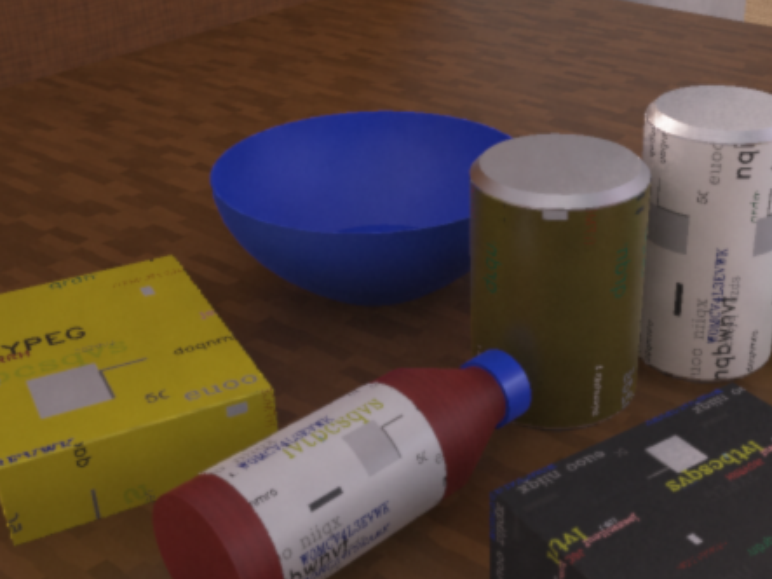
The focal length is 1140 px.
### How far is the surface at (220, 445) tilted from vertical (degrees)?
approximately 0 deg

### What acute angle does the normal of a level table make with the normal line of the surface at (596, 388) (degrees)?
approximately 90 deg

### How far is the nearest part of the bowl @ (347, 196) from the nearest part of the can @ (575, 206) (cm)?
approximately 2.5 centimeters

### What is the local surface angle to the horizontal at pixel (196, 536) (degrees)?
approximately 90 deg

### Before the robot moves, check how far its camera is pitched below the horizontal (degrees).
approximately 28 deg

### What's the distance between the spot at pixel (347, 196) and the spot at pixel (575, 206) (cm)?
approximately 25.1 centimeters

